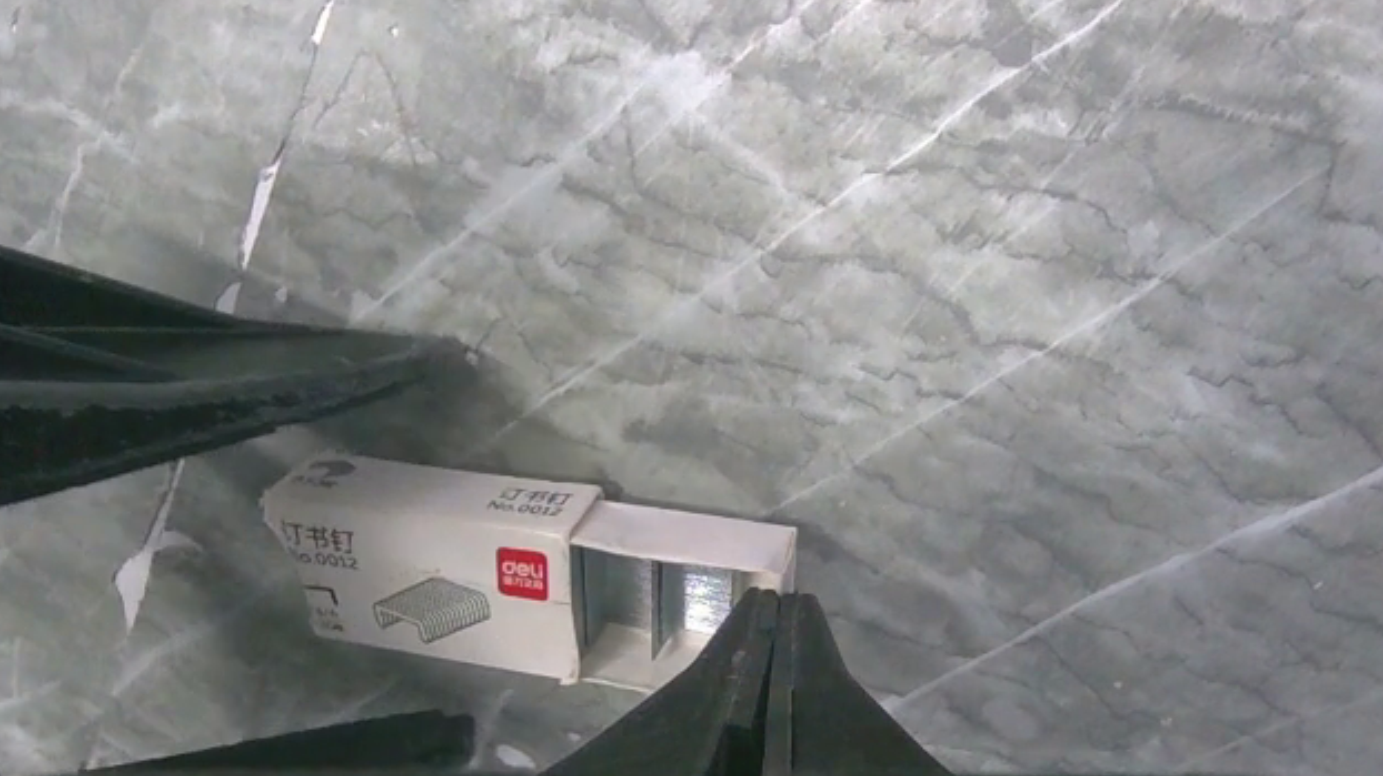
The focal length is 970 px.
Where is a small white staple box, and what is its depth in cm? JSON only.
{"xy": [481, 570], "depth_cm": 15.3}
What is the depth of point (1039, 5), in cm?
12.5
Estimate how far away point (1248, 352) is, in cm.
13.5
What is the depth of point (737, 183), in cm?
14.1
